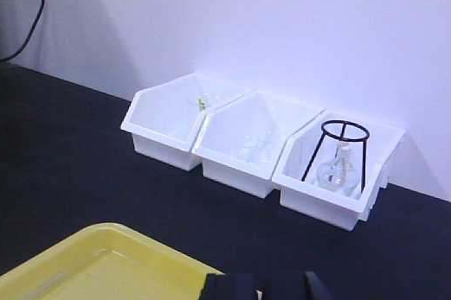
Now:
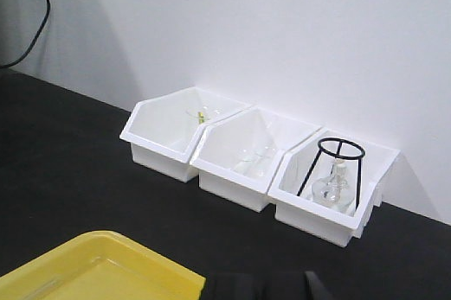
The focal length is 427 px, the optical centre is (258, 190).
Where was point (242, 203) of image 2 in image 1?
[246, 190]
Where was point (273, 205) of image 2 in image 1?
[278, 191]
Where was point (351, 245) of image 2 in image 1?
[358, 229]
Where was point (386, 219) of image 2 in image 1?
[392, 200]
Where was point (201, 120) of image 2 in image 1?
[202, 107]
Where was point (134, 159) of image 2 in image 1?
[136, 149]
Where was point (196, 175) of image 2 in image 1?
[199, 164]
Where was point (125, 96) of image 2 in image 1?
[125, 85]
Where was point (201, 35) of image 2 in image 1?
[198, 19]
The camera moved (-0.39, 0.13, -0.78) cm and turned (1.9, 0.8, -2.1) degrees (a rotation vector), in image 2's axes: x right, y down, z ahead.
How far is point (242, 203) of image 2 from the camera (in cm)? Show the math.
In image 1: (246, 190)
Lens distortion: small
Without the rotation = (246, 190) rotated by (-1.9, -0.8, 2.1) degrees = (240, 204)
Shift in x = 240 - 242 = -2 px, too small to triangulate
Estimated depth: about 74.9 cm
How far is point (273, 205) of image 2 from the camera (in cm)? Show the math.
In image 1: (278, 191)
Lens distortion: small
Without the rotation = (278, 191) rotated by (-1.9, -0.8, 2.1) degrees = (272, 206)
Shift in x = 272 - 273 = -1 px, too small to triangulate
Estimated depth: about 77.0 cm
